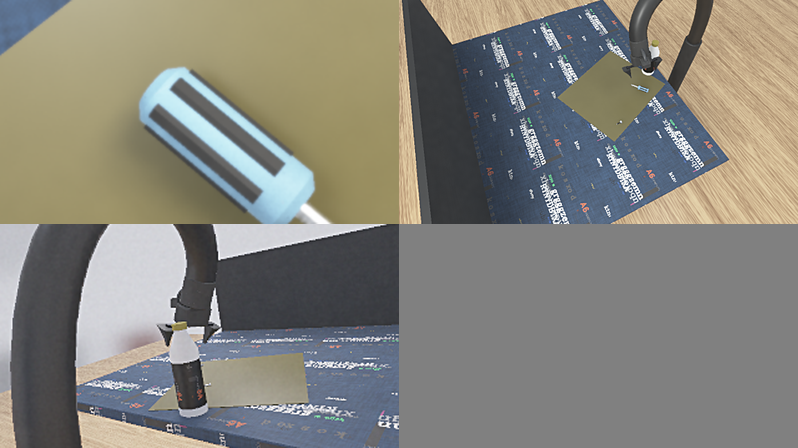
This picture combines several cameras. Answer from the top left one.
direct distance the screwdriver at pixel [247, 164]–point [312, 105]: 0.03m
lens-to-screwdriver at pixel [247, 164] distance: 0.18m
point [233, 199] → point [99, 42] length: 0.06m
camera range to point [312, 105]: 0.20m
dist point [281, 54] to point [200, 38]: 0.02m
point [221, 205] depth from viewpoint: 0.20m
